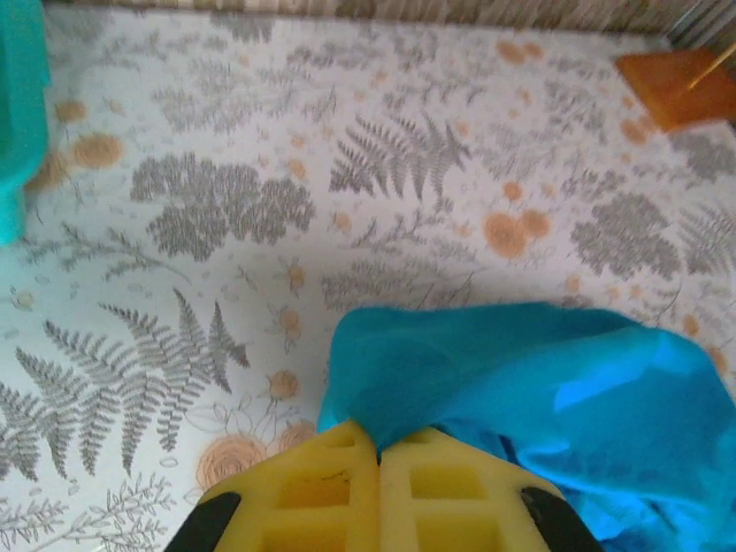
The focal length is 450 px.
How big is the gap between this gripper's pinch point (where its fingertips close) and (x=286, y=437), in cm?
20.3

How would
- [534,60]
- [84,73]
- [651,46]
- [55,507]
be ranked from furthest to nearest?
[651,46]
[534,60]
[84,73]
[55,507]

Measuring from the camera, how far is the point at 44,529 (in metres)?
0.224

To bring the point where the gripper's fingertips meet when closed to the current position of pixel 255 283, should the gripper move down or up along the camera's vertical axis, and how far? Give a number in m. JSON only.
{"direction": "up", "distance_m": 0.030}

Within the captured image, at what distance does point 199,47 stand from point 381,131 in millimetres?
173

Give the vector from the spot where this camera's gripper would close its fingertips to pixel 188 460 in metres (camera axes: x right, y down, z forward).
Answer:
(-0.108, 0.071, 0.162)

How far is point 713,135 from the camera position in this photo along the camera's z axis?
61.0cm

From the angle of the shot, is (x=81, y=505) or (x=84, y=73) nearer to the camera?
(x=81, y=505)

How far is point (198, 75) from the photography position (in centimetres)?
37.2

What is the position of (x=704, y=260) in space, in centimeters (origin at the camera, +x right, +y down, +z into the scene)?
(36.6, -1.8, 48.8)

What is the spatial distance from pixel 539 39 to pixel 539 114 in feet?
0.461

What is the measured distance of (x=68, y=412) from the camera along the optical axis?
9.72 inches

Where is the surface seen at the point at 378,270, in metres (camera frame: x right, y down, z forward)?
(0.005, -0.005, 0.349)

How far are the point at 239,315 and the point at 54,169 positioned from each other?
16.0 cm

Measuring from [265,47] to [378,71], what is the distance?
0.111m

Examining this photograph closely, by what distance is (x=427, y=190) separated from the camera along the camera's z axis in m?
0.400

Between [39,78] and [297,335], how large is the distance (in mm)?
196

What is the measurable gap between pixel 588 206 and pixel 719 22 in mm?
473

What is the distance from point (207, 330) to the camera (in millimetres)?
289

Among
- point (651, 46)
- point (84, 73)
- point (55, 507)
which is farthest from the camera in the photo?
point (651, 46)

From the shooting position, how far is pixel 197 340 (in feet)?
0.933

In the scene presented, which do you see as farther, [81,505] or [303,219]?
[303,219]

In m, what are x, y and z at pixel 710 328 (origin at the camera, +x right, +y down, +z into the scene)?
(0.339, 0.052, 0.445)

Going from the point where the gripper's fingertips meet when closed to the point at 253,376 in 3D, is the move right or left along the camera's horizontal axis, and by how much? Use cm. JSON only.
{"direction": "left", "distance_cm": 7.8}

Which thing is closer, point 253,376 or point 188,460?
point 188,460

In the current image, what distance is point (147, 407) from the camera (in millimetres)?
260

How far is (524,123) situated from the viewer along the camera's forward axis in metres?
0.485
